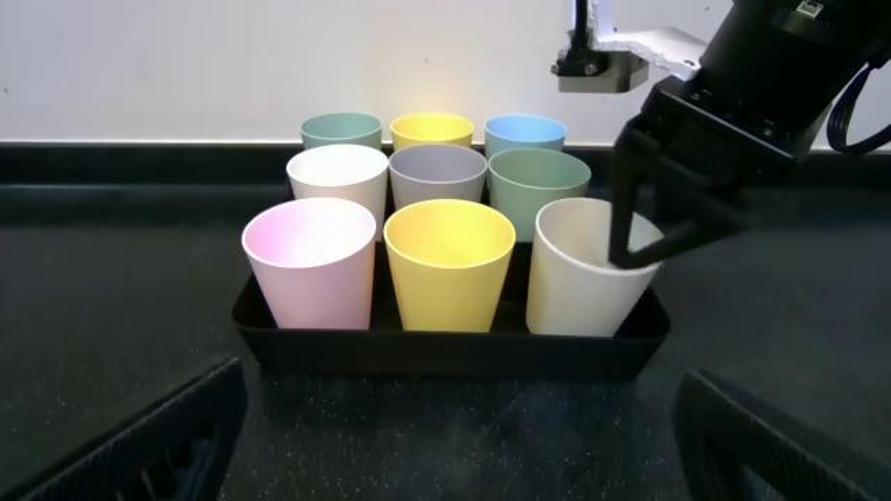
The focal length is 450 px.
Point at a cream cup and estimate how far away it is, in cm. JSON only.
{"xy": [578, 284], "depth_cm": 24.5}
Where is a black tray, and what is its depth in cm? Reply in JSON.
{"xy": [446, 352], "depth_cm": 26.0}
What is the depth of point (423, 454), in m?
0.23
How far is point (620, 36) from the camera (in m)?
0.22
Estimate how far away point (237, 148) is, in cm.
46.8
